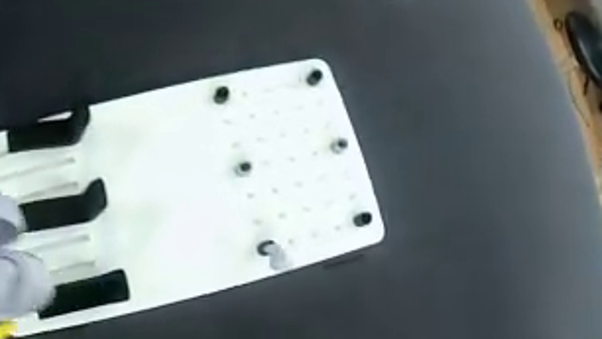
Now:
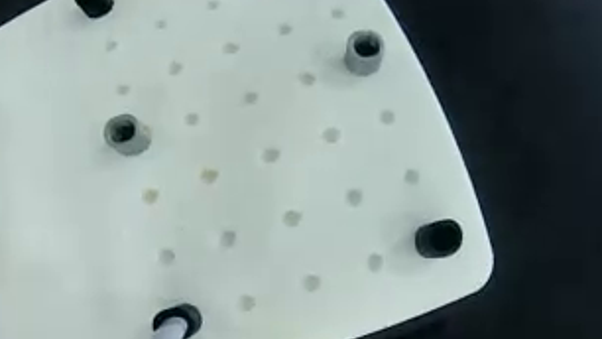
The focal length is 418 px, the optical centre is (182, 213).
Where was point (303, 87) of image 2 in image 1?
[313, 157]
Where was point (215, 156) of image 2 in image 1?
[277, 182]
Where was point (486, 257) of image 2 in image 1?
[381, 228]
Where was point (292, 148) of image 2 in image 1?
[307, 182]
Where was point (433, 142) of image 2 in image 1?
[361, 184]
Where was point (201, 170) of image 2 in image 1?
[271, 187]
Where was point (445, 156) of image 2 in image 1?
[366, 189]
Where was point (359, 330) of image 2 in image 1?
[332, 254]
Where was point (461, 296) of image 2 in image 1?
[370, 244]
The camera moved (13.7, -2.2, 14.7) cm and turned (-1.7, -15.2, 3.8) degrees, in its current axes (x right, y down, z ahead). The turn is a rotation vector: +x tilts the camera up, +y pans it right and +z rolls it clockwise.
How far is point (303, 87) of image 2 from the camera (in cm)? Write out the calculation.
Same point in image 1: (313, 157)
Lens distortion: too large to triangulate
Depth ≈ 12.5 cm
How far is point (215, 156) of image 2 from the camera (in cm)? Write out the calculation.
Same point in image 1: (277, 182)
Lens distortion: small
Corrected for the turn = (277, 182) rotated by (1.7, 15.2, -3.8) degrees = (402, 155)
Disparity in x = 402 − 215 = 187 px
Pixels from centre = 402 − 182 = 220 px
Depth = (focal length × move right − pixels from centre × move ahead) / disparity = (418 × 13.7 − 220 × 14.7) / 187 = (5726.6 − 3234) / 187 = 2492.6 / 187 = 13.3 cm
